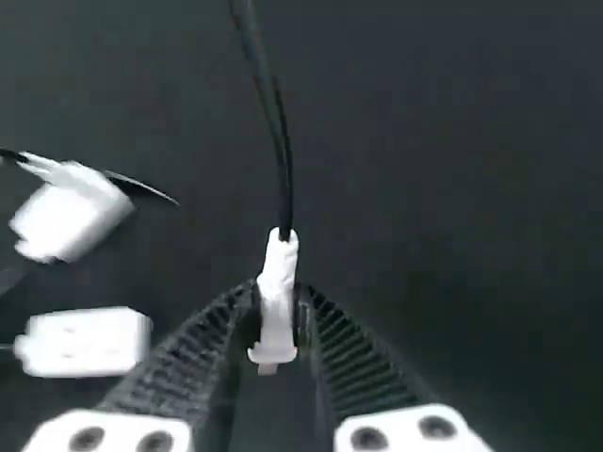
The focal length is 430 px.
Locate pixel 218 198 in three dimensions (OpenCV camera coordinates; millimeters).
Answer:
(-44, -12, 243)

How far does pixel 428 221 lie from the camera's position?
0.233 m

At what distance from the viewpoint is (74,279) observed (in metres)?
0.231

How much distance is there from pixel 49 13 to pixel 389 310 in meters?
0.297

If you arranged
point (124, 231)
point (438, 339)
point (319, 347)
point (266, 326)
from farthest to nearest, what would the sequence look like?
point (124, 231) → point (438, 339) → point (266, 326) → point (319, 347)

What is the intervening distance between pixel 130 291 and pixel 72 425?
163mm

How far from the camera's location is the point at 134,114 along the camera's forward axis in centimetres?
26.3

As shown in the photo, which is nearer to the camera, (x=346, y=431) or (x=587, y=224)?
(x=346, y=431)

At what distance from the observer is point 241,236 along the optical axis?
0.235 meters

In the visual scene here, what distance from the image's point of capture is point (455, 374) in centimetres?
20.8

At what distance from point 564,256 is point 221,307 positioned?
0.195 m

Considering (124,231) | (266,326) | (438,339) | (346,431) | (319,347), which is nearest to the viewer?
(346,431)

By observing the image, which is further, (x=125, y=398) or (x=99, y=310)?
(x=99, y=310)

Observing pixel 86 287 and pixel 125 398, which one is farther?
pixel 86 287

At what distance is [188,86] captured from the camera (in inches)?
10.58

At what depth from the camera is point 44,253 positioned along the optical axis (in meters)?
0.228

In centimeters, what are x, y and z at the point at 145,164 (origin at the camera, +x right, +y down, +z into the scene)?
(-8.8, -3.2, 25.2)

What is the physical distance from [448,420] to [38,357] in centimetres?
20.1

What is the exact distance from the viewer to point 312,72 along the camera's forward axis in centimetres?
26.8

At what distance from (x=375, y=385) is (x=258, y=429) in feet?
0.454

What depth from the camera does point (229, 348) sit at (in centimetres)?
9.9

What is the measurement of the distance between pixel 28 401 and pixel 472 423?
8.47 inches

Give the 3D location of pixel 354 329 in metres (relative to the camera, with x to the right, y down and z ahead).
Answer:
(0.014, 0.027, 0.104)
